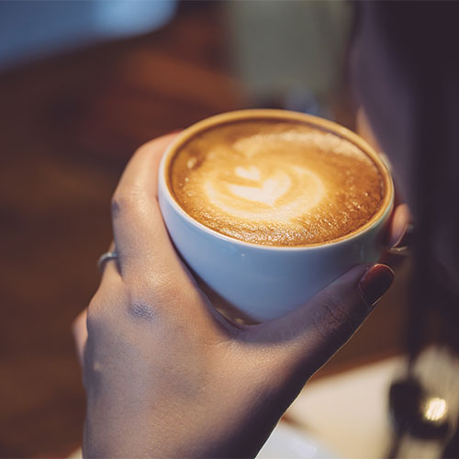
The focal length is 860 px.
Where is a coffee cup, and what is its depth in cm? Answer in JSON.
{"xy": [272, 207], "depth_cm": 34.8}
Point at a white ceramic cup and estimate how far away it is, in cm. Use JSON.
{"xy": [263, 263], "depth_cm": 31.2}
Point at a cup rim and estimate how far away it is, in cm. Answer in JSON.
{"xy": [277, 116], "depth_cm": 39.3}
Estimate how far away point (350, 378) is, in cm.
46.0
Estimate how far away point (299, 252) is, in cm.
31.0
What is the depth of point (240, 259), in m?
0.314
